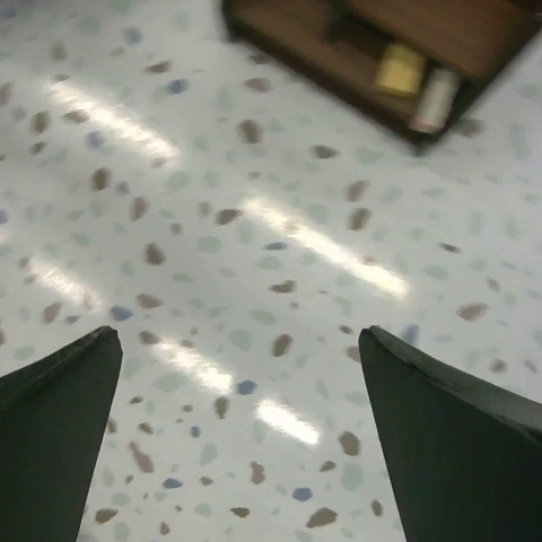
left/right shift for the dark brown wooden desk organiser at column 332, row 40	Right: 0.064 meters.
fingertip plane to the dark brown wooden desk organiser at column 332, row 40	0.242 meters.
